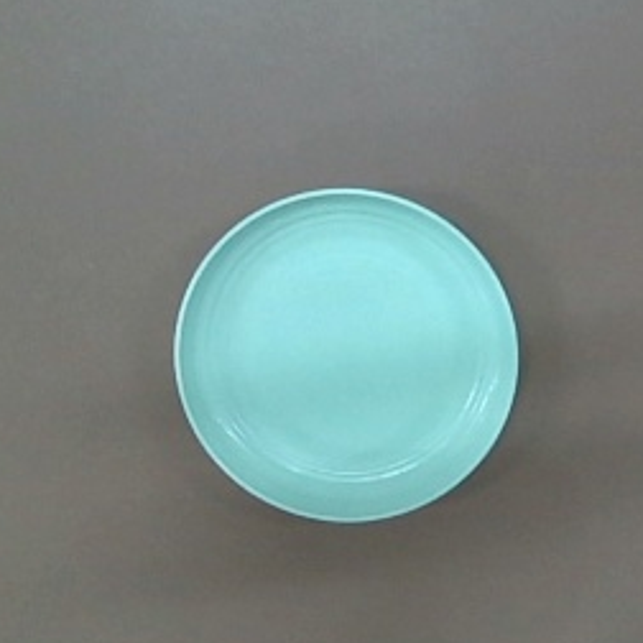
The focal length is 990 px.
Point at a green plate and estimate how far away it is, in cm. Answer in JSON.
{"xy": [348, 355], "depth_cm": 59.2}
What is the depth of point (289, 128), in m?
0.567
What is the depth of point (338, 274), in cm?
58.1
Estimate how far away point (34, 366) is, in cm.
59.5
